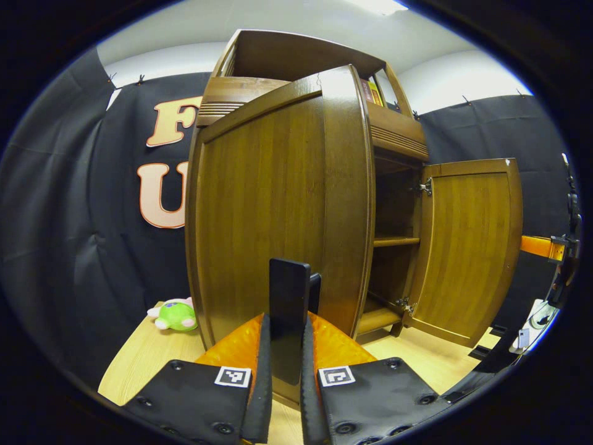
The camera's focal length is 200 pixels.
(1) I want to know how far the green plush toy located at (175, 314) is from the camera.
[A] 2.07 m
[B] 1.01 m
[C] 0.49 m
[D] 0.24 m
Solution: [C]
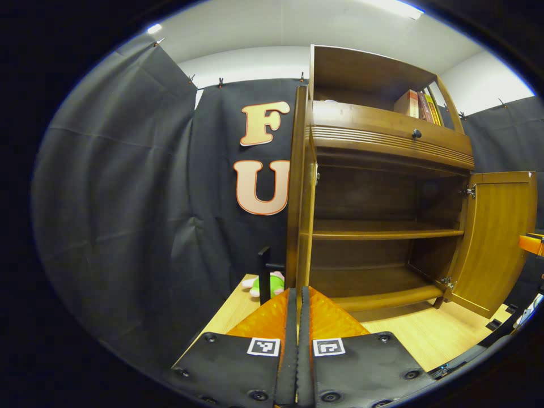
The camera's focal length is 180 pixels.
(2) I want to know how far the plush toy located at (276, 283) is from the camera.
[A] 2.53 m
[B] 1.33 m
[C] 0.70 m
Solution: [C]
